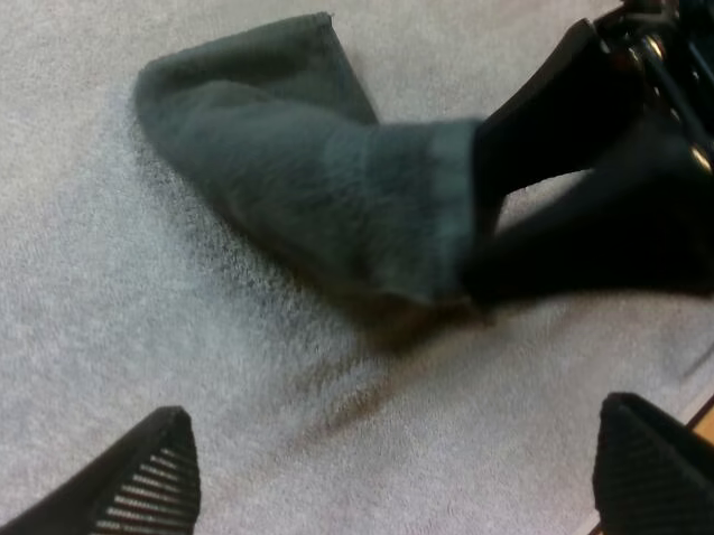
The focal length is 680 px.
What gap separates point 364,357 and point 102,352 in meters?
0.147

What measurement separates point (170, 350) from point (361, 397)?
111mm

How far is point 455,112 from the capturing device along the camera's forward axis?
1.729 ft

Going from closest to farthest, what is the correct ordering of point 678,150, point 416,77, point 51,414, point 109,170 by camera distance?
point 678,150 → point 51,414 → point 109,170 → point 416,77

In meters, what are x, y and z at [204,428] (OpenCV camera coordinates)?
(-0.081, 0.086, 0.366)

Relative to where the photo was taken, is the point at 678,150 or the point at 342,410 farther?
the point at 342,410

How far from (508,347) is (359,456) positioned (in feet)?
0.412

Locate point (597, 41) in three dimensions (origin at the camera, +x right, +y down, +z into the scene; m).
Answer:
(0.079, -0.074, 0.226)

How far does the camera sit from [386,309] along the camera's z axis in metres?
0.429

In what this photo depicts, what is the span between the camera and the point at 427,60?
54.4cm

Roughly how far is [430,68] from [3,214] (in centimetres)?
32.3

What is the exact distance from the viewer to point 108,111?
0.442 m

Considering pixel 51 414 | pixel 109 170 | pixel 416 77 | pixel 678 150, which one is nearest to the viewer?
pixel 678 150

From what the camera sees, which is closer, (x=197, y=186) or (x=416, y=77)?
(x=197, y=186)

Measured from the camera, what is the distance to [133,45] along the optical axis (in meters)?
0.472

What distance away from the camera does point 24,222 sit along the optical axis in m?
0.393

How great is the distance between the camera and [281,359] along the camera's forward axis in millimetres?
395

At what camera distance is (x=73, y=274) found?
38.7cm

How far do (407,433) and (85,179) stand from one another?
0.244 metres

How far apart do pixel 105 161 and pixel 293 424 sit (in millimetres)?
198

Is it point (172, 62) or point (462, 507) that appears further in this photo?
point (172, 62)

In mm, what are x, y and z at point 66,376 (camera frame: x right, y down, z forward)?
(-151, 57, 361)

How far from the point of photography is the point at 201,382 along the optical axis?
1.237ft
